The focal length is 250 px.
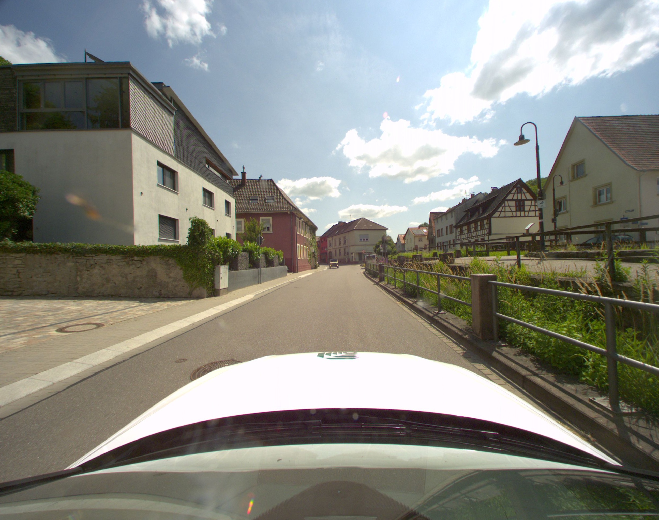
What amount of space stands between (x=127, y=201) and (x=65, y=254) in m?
3.54

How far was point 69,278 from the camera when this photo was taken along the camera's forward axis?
8805mm

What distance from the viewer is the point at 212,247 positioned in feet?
33.4

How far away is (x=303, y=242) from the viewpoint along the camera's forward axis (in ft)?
112

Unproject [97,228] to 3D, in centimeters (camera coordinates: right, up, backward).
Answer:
(-1083, 134, -1127)

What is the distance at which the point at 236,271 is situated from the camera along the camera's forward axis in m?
12.6

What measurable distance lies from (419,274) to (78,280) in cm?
1246

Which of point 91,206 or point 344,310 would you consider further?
point 91,206

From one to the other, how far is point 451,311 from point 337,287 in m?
7.29

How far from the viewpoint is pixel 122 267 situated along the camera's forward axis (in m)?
9.22

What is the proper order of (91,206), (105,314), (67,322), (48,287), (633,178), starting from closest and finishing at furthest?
(67,322) → (105,314) → (48,287) → (91,206) → (633,178)

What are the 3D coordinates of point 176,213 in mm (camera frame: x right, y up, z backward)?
(-9308, 2622, -14583)

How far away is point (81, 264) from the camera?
29.2 ft

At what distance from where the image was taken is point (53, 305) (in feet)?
23.9

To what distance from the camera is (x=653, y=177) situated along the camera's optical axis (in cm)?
1735

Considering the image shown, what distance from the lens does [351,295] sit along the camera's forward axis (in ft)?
33.9

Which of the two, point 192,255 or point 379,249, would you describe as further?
point 379,249

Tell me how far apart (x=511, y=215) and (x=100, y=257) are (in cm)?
4367

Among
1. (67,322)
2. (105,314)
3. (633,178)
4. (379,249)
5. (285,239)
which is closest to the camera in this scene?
(67,322)

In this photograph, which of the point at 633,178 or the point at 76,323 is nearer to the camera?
the point at 76,323

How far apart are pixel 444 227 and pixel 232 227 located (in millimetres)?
45864

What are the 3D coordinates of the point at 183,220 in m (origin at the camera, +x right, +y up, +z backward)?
(-9.30, 2.31, -15.27)

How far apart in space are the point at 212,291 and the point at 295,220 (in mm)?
20622
